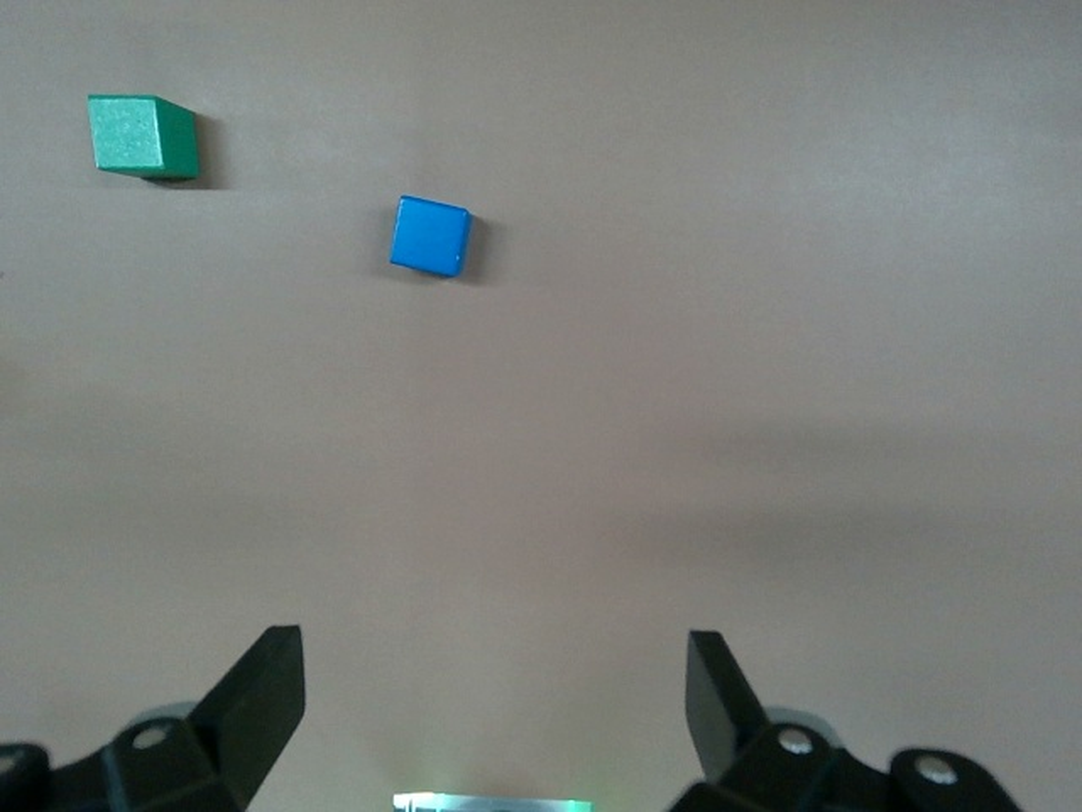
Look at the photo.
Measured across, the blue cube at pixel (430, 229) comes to 2 in.
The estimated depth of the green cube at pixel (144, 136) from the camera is 18 in.
